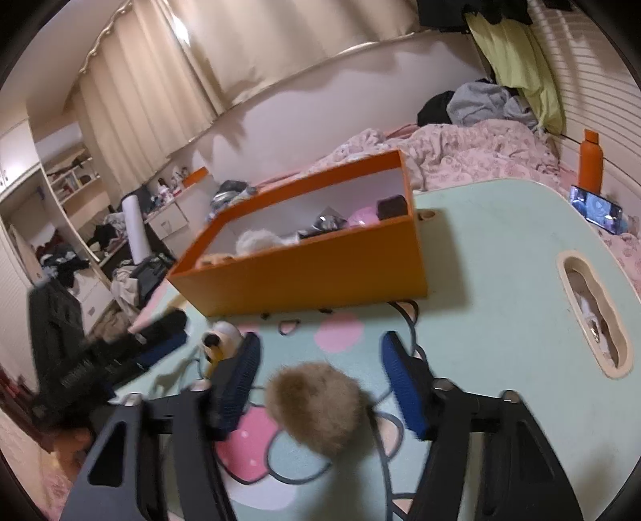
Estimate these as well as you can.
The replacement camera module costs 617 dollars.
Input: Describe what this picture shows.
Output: A gripper with open black jaws faces a fluffy brown ball on a pale green table with a cartoon design, with an orange box of small items behind it and a cluttered room in the background.
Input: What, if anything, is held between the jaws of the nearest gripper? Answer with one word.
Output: Nothing
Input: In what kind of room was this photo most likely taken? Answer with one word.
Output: Bedroom
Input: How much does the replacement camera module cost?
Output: The replacement camera module costs 617 dollars.
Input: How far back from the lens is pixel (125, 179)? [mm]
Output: roughly 1505mm
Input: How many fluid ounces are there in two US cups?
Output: 16 fluid ounces
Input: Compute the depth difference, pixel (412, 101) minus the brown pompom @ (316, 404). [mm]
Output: roughly 900mm
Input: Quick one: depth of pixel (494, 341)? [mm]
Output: roughly 113mm
